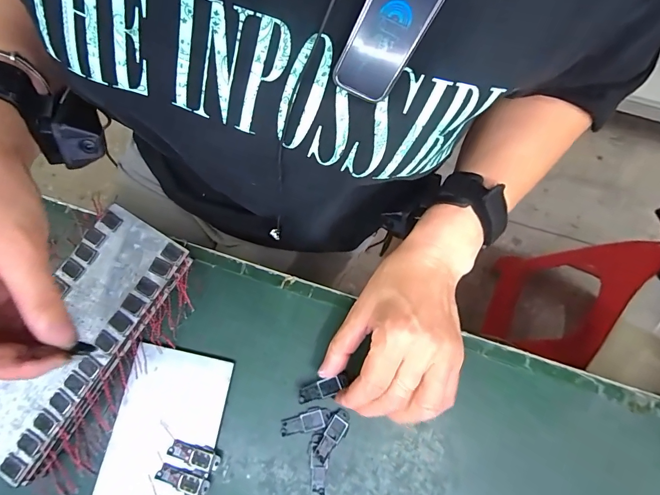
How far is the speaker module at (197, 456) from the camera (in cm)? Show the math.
Opposite edges: (168, 448), (220, 463)
Physical size ≈ 4.1 cm
Apparent size = √((220 - 168)² + (463 - 448)²) = 54 px
Focal length ≈ 380 px
Distance from the camera = focal length · physical size / apparent size = 380 · 4.1 / 54 = 28.9 cm
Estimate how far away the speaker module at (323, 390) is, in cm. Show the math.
Opposite edges: (298, 394), (347, 382)
Physical size ≈ 4.0 cm
Apparent size = √((347 - 298)² + (394 - 382)²) = 50 px
Distance from the camera = focal length · physical size / apparent size = 380 · 4.0 / 50 = 30.4 cm
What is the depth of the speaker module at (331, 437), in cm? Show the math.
Opposite edges: (345, 413), (319, 460)
Physical size ≈ 4.3 cm
Apparent size = √((345 - 319)² + (460 - 413)²) = 54 px
Distance from the camera = focal length · physical size / apparent size = 380 · 4.3 / 54 = 30.3 cm
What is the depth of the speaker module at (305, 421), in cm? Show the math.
Opposite edges: (281, 427), (329, 415)
Physical size ≈ 4.0 cm
Apparent size = √((329 - 281)² + (427 - 415)²) = 49 px
Distance from the camera = focal length · physical size / apparent size = 380 · 4.0 / 49 = 31.0 cm
